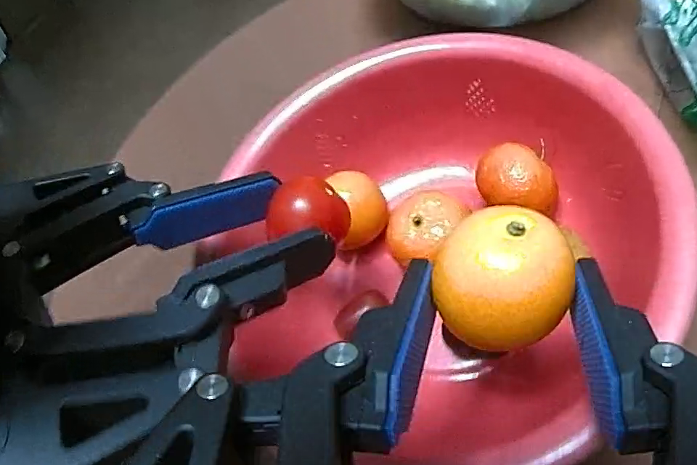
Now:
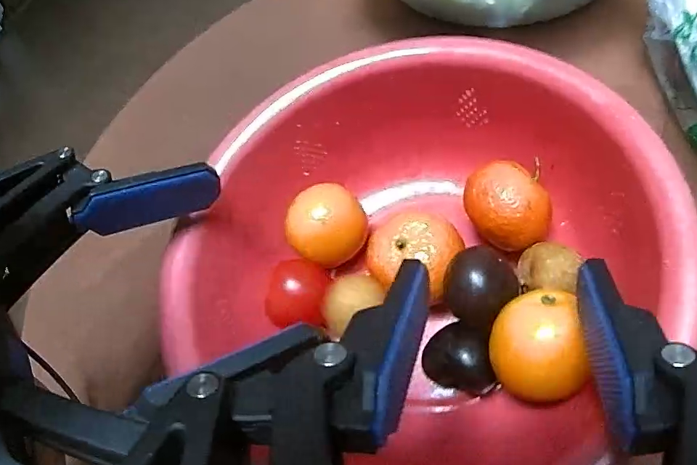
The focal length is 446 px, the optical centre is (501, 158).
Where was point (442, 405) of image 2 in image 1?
[459, 374]
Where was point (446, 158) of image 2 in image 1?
[458, 143]
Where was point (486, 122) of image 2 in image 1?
[493, 110]
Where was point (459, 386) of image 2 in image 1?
[478, 351]
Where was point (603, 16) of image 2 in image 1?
[601, 12]
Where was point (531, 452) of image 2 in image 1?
[548, 404]
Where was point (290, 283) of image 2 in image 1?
hidden
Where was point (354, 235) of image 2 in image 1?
[375, 217]
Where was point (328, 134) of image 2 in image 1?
[347, 127]
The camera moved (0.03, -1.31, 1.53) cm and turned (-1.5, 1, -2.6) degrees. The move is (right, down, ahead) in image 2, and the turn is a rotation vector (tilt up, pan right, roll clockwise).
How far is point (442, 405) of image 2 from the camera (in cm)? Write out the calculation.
Match in image 1: (459, 374)
Lens distortion: too large to triangulate
Depth ≈ 15.4 cm
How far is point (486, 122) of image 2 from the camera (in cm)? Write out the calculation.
Match in image 1: (493, 110)
Lens distortion: small
With the camera's turn undone = (493, 110) rotated by (1.5, -1, 2.6) degrees = (488, 98)
Disparity in y = 98 - 122 = -24 px
Pixels from centre = 98 - 158 = -60 px
Depth = (focal length * move down - pixels from centre * move ahead) / disparity = (446 * (-1.31) - (-60) * 1.53) / (-24) = (-584.26 - (-91.8)) / (-24) = -492.46 / (-24) = 20.5 cm
